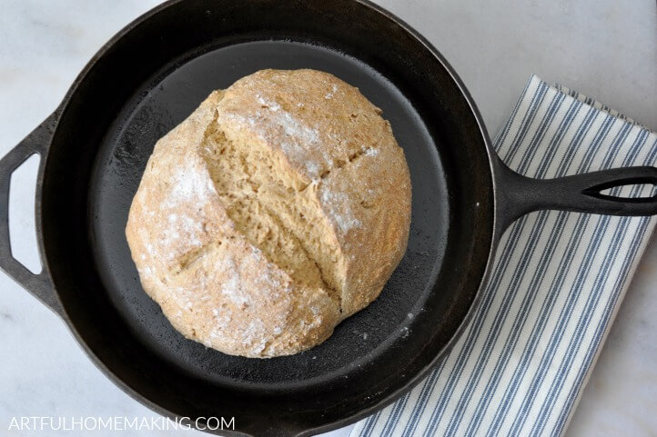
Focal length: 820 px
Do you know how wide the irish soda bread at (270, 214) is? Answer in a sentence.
I'd estimate 188 mm.
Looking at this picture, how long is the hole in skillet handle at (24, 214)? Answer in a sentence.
I'd guess 82 mm.
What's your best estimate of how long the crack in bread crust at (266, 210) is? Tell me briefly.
Roughly 141 mm.
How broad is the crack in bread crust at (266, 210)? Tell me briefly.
Around 47 mm across.
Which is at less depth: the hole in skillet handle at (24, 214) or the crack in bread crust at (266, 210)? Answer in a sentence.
The crack in bread crust is nearer the lens.
